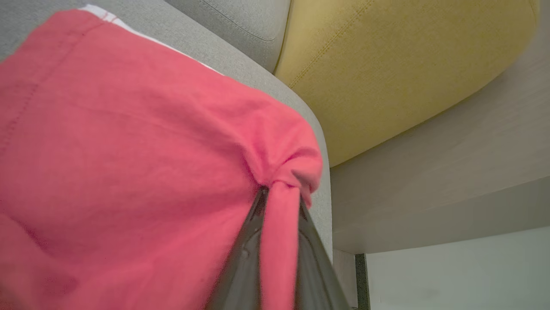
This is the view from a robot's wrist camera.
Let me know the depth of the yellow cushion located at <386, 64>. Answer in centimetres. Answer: Around 35.6 centimetres.
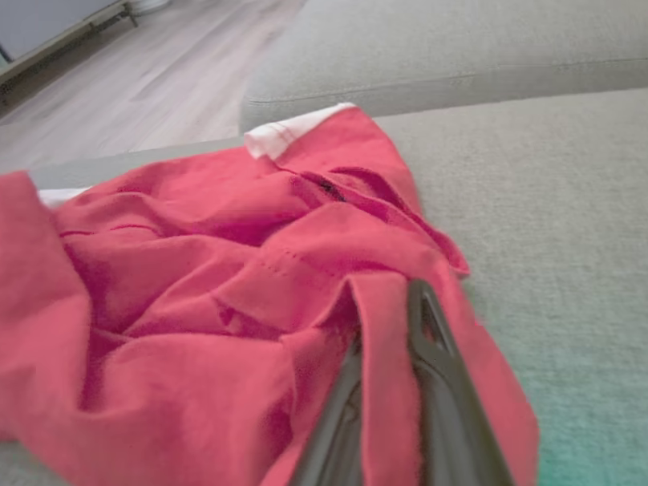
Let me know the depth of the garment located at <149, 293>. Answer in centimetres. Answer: Around 14.3 centimetres.
